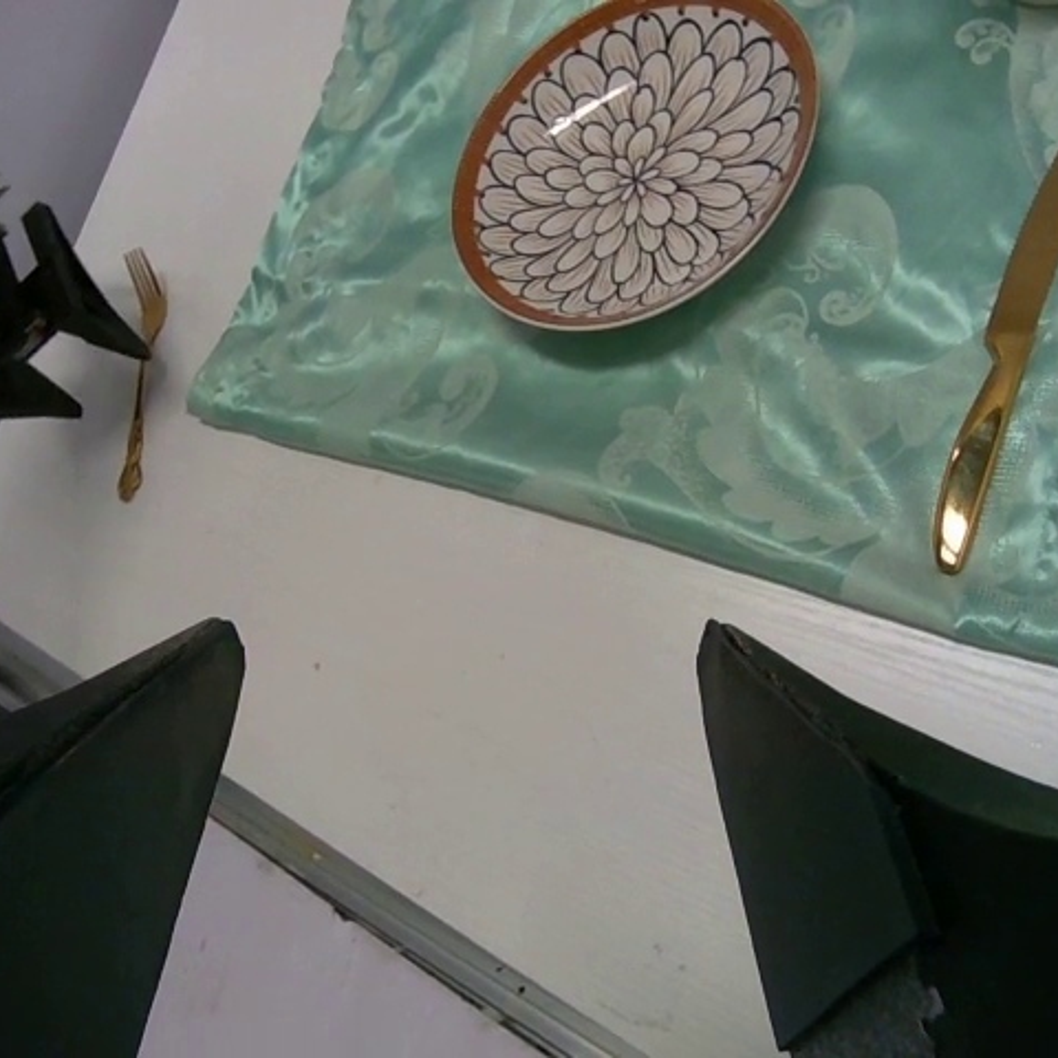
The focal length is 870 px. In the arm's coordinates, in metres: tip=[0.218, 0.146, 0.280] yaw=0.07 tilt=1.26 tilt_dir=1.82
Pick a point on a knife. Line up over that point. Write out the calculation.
Knife: pixel (1008, 342)
Where the gripper would land: (799, 754)
Gap right in the image ~ 0.105 m
Gap up in the image ~ 0.165 m
Image right, in the arm's axes = (cos(yaw), sin(yaw)) = (cos(0.07), sin(0.07)) = (0.998, 0.070)
Image up, in the arm's axes = (-sin(yaw), cos(yaw)) = (-0.070, 0.998)
Move = gap right * image right + gap up * image up = 0.105 * (0.998, 0.070) + 0.165 * (-0.070, 0.998) = (0.093, 0.172) m
Target = tip + move = (0.218, 0.146) + (0.093, 0.172) = (0.311, 0.318) m
Distance to move = sqrt(0.093**2 + 0.172**2) = 0.196 m
Lined up before moving (within 0.02 m)? 0.196 >= 0.02, so no
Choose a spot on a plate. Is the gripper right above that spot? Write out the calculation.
Plate: pixel (633, 155)
Where the gripper would land: (799, 754)
Gap right in the image ~ -0.052 m
Gap up in the image ~ 0.326 m
Image right, in the arm's axes = (cos(yaw), sin(yaw)) = (cos(0.07), sin(0.07)) = (0.998, 0.070)
Image up, in the arm's axes = (-sin(yaw), cos(yaw)) = (-0.070, 0.998)
Move = gap right * image right + gap up * image up = -0.052 * (0.998, 0.070) + 0.326 * (-0.070, 0.998) = (-0.075, 0.322) m
Target = tip + move = (0.218, 0.146) + (-0.075, 0.322) = (0.143, 0.468) m
Distance to move = sqrt((-0.075)**2 + 0.322**2) = 0.331 m
Lined up (within 0.02 m)? 0.331 >= 0.02, so no
